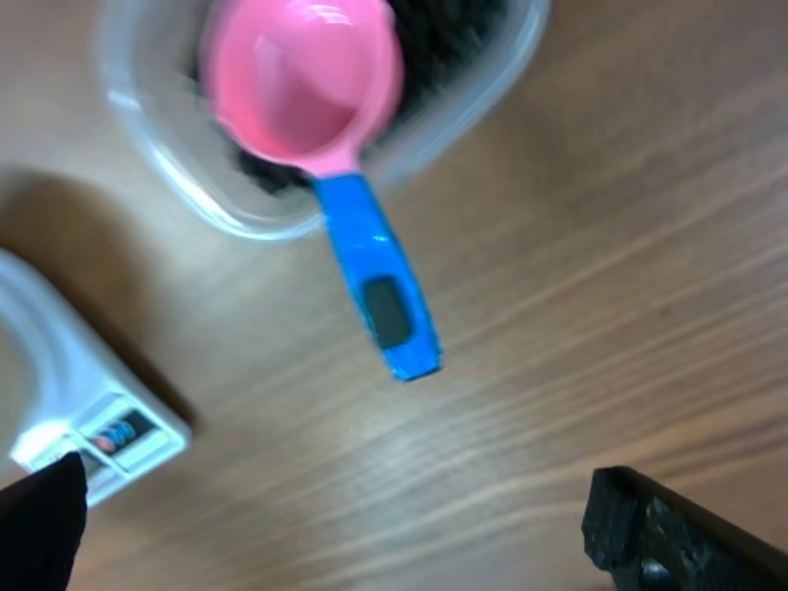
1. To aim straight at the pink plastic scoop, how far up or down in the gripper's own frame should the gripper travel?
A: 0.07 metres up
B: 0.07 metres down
A: 0.07 metres up
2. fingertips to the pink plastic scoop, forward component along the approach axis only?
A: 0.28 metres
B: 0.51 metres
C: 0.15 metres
C: 0.15 metres
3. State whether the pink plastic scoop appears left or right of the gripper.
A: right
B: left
B: left
